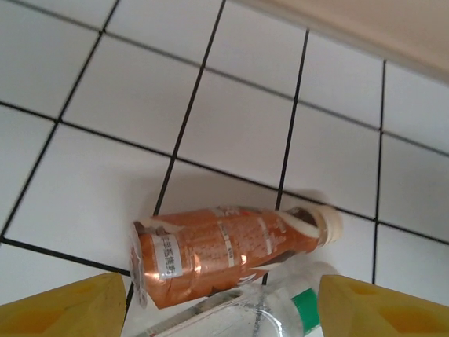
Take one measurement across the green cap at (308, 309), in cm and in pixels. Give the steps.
Real size ~ 2.3 cm
Edges: (302, 292), (314, 326)
Apparent size = sqrt((314 - 302)**2 + (326 - 292)**2) = 36 px
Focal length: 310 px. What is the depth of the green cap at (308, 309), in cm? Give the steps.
Distance = focal length * real size / apparent size = 310 * 2.3 / 36 = 19.8 cm
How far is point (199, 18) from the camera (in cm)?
32.3
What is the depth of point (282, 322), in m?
0.195
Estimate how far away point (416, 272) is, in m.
0.285
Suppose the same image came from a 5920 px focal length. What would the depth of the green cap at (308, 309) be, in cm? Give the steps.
Distance = focal length * real size / apparent size = 5920 * 2.3 / 36 = 378.2 cm
